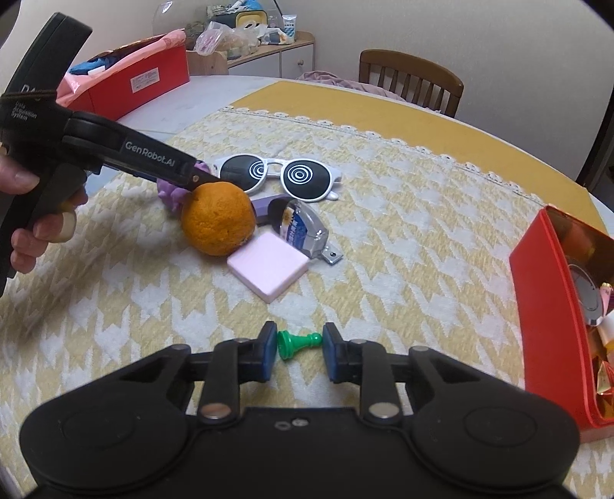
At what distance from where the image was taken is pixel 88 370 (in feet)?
0.49

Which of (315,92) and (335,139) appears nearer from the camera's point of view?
(335,139)

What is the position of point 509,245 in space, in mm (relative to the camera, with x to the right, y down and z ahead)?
(207, -17, 229)

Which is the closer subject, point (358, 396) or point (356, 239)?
point (358, 396)

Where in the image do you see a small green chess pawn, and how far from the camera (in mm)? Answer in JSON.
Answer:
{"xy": [295, 341], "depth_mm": 159}

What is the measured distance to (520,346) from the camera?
163 mm

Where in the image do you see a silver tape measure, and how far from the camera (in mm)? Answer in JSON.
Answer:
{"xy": [302, 230], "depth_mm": 195}

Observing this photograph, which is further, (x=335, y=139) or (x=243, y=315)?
(x=335, y=139)

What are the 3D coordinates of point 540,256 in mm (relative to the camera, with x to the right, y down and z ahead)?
(187, -5, 165)

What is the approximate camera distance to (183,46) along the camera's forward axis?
498mm

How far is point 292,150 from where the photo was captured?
31.7 cm

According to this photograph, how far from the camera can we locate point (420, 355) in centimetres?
8.5

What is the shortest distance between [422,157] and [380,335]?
250mm

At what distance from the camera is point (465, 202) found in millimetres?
268

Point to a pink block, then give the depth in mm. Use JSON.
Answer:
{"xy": [268, 266], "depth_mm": 192}

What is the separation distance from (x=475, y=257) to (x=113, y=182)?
40.3 cm

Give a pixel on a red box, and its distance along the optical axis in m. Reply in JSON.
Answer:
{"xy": [537, 307], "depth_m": 0.156}

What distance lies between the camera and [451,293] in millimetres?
195

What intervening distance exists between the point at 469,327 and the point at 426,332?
37 millimetres

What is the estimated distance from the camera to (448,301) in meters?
0.19

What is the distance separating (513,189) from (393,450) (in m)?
0.38
